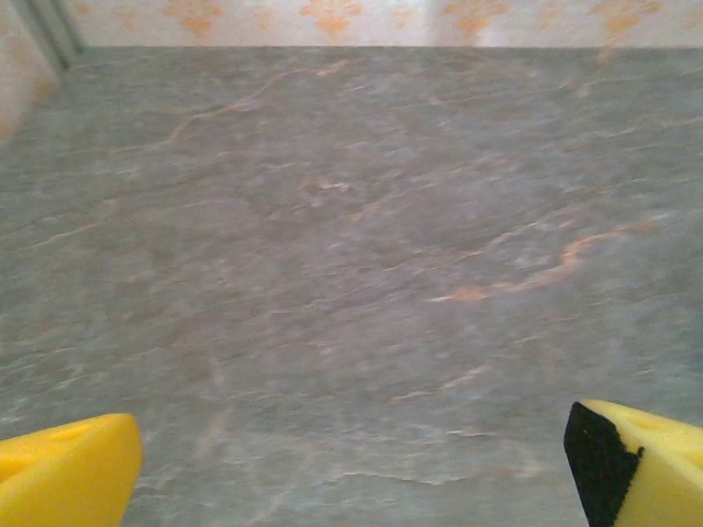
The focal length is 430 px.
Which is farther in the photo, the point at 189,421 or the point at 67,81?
the point at 67,81

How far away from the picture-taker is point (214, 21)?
446mm

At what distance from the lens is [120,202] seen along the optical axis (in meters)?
0.32

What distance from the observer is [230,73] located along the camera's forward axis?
431 millimetres

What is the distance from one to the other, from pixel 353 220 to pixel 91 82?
12.75 inches

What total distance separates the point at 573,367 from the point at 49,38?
0.56 metres

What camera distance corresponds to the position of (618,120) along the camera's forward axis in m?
0.37

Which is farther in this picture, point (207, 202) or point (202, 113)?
point (202, 113)

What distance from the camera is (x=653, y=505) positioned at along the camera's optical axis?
70 mm

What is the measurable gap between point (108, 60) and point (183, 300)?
33.8 centimetres

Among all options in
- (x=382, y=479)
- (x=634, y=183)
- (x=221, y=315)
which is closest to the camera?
(x=382, y=479)

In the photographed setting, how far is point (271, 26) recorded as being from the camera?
1.464 ft

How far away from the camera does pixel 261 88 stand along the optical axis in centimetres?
41.2

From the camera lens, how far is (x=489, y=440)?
8.43 inches

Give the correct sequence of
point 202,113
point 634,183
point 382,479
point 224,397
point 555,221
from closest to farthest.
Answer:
point 382,479 → point 224,397 → point 555,221 → point 634,183 → point 202,113

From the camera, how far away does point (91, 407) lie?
230mm

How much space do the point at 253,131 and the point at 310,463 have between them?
27.4 centimetres

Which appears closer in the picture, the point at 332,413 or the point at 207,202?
the point at 332,413

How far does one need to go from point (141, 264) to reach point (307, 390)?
146 mm

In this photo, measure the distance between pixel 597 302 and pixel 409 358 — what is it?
0.399ft

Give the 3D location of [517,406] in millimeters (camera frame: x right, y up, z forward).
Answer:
(89, -74, 224)

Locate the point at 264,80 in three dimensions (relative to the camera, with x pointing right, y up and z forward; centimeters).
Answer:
(-8.0, 18.0, 42.0)

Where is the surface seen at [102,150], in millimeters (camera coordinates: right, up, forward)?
(-206, 96, 363)
